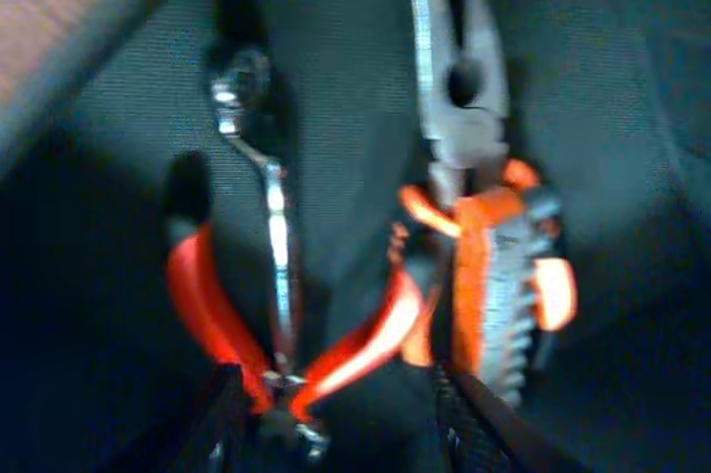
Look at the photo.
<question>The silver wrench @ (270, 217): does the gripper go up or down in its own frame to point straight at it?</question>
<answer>up</answer>
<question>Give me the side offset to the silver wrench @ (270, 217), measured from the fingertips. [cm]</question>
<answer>left by 2.0 cm</answer>
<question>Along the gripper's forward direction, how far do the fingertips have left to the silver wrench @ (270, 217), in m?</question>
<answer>0.042 m</answer>
